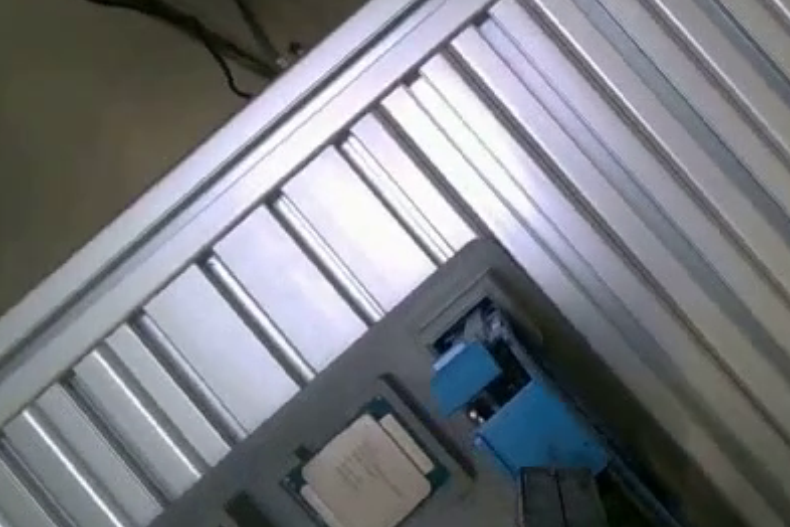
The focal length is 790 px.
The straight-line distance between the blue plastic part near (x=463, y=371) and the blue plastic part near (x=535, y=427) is 21 millimetres.
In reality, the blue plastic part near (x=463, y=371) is 16 millimetres wide.
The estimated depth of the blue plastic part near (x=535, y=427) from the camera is 179 millimetres.
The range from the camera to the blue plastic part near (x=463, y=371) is 179 millimetres.
